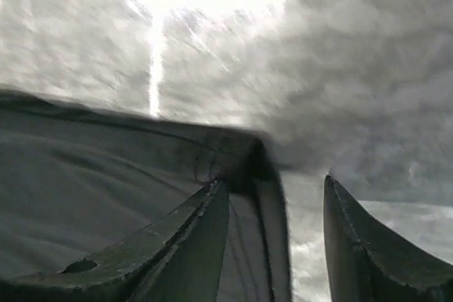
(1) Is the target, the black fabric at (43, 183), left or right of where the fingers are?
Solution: The black fabric at (43, 183) lies to the gripper's left.
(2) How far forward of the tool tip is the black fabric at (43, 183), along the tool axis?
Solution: Looking down the gripper's axis, the fingertips are behind the black fabric at (43, 183) by 2.8 cm.
